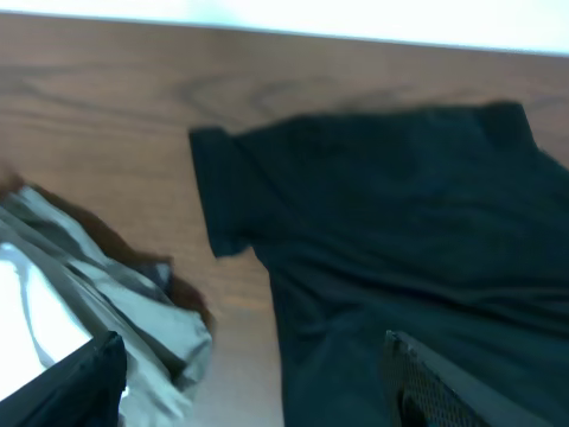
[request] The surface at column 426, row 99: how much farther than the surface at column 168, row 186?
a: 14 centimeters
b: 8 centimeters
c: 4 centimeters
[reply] b
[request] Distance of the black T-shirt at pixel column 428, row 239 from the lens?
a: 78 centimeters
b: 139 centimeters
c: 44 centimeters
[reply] c
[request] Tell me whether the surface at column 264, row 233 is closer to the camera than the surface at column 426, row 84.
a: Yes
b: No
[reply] a
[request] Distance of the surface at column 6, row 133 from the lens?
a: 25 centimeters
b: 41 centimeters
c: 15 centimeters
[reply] b
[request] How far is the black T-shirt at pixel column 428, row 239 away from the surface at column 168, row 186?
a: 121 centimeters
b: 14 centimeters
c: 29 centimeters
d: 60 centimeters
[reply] c
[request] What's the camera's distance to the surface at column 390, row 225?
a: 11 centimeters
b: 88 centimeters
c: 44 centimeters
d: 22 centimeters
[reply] c
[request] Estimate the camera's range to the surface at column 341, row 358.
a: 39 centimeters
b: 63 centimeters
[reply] a
